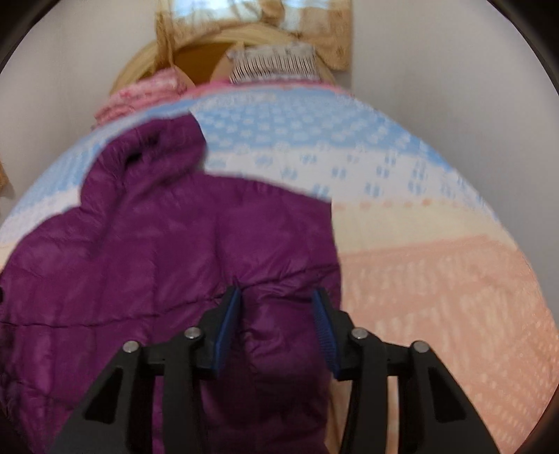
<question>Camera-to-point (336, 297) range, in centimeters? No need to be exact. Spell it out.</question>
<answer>Thirteen centimetres.</answer>
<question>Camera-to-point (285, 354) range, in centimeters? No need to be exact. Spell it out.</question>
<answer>Eleven centimetres.</answer>
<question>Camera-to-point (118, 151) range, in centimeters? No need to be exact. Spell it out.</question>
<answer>Twenty-nine centimetres.</answer>
